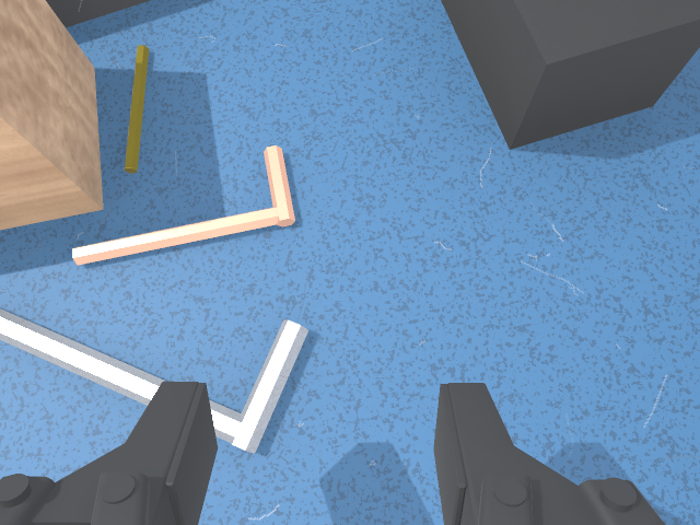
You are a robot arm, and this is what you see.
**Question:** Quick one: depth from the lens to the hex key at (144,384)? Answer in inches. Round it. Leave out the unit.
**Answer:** 6

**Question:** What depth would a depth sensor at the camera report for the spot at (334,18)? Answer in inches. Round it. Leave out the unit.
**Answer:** 7

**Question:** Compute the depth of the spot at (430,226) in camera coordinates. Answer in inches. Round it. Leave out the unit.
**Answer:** 6

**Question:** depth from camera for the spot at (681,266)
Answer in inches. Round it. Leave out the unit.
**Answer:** 6

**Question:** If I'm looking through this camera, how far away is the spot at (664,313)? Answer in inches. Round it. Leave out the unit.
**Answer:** 6

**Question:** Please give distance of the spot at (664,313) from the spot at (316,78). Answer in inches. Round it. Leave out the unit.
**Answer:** 5

